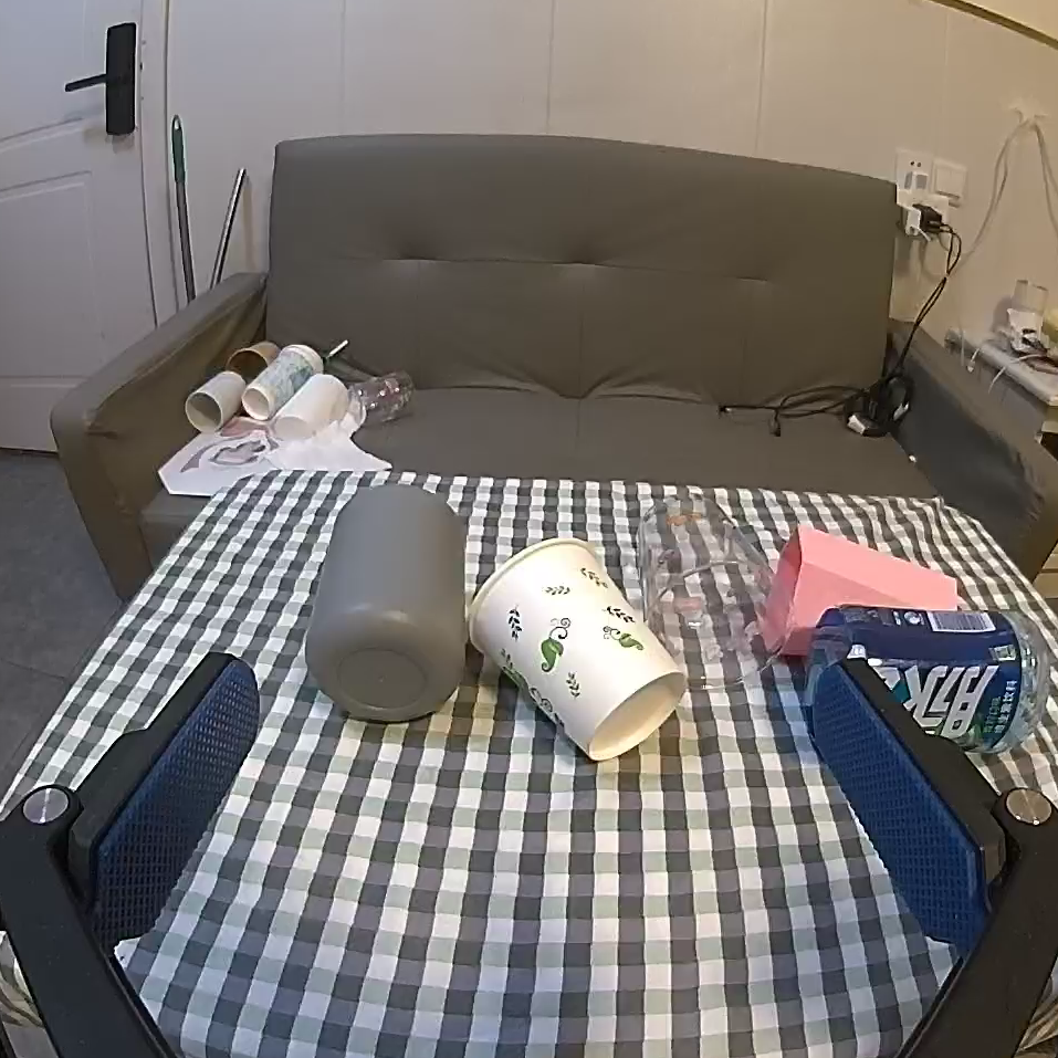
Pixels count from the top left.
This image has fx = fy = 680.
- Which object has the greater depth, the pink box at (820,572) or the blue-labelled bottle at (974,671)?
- The pink box
